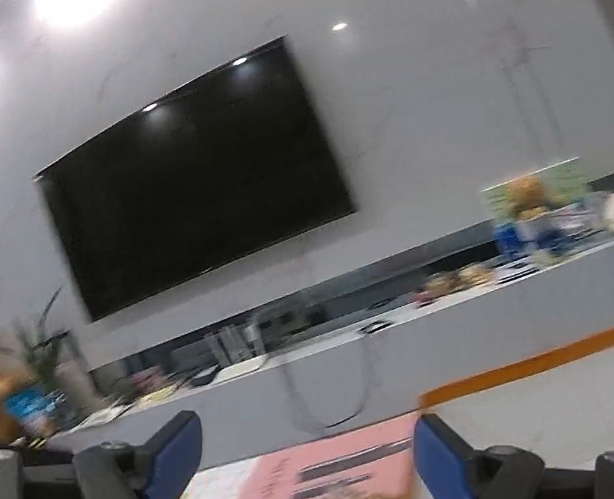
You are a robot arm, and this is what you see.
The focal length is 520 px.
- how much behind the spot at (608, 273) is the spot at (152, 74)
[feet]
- 1.6 ft
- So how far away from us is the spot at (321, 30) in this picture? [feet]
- 5.9 ft
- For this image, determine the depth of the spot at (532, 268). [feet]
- 5.0 ft
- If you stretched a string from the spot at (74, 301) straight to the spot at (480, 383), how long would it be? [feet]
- 6.7 ft
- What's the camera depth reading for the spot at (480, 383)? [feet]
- 1.3 ft
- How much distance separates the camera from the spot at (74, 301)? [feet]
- 6.8 ft
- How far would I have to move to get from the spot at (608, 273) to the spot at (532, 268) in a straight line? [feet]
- 0.8 ft
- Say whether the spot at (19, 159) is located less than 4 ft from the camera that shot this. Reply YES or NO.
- NO
